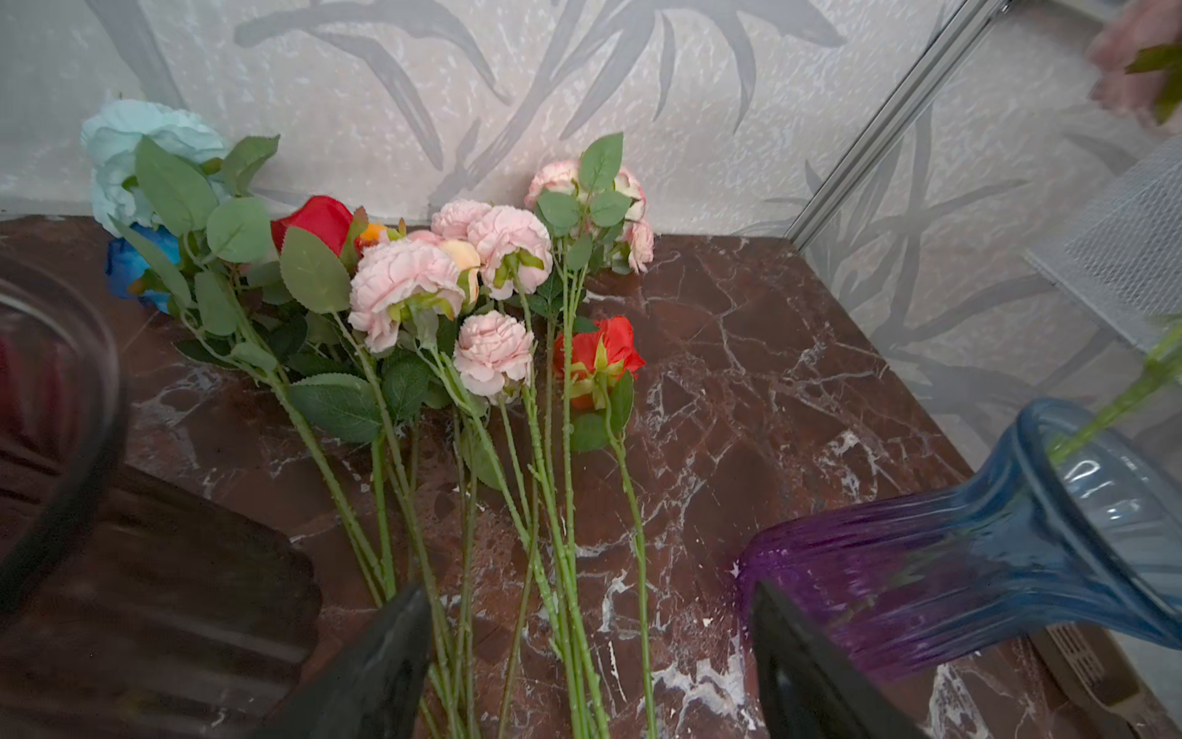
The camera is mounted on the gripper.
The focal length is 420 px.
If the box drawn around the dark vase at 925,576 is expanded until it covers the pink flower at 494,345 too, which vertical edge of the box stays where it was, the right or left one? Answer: Right
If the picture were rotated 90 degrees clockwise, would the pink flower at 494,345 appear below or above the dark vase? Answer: Above
